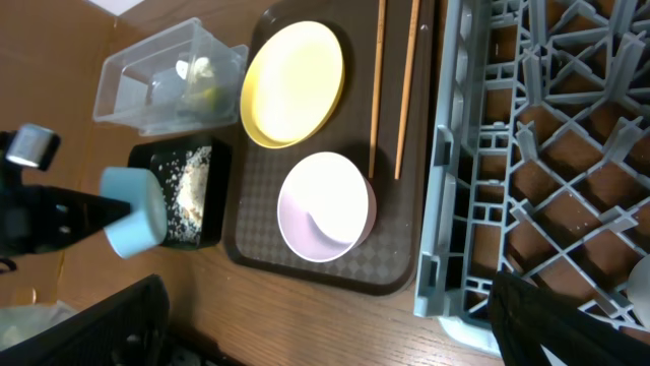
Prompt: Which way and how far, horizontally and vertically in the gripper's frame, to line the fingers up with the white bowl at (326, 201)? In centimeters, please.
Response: 0.3 centimetres right, 11.6 centimetres down

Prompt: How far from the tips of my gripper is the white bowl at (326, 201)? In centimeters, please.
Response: 30.3 centimetres

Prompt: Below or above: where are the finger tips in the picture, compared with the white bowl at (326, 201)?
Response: below

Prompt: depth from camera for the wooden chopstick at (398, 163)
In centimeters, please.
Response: 36.0 centimetres

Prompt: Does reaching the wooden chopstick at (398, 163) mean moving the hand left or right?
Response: right

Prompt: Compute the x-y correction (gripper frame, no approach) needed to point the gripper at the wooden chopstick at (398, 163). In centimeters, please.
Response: 8.2 centimetres right, 6.0 centimetres down

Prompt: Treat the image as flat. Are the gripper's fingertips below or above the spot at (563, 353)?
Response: above

